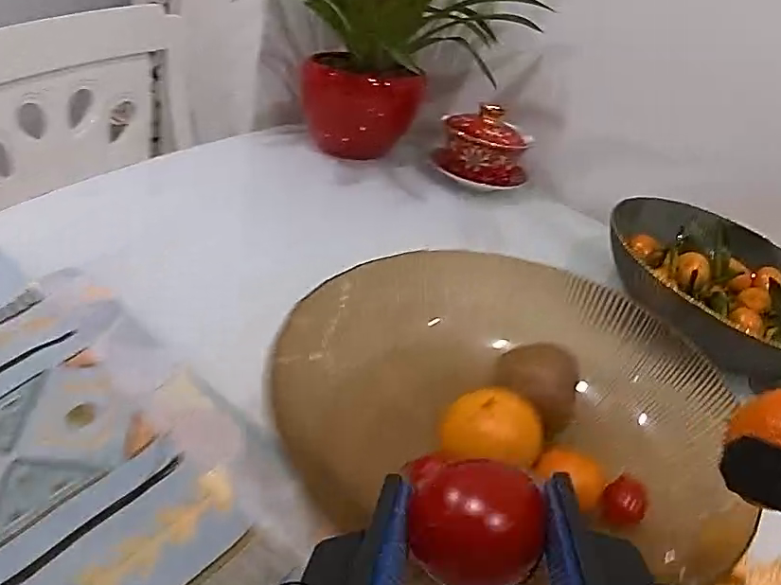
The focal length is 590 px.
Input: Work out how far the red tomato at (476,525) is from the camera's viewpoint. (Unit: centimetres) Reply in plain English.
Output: 10.9cm, roughly.
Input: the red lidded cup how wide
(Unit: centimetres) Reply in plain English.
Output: It measures about 9.6cm.
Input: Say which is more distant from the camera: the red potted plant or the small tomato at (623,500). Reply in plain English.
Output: The red potted plant lies farther out.
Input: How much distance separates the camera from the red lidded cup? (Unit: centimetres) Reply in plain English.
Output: Close to 63.0cm.
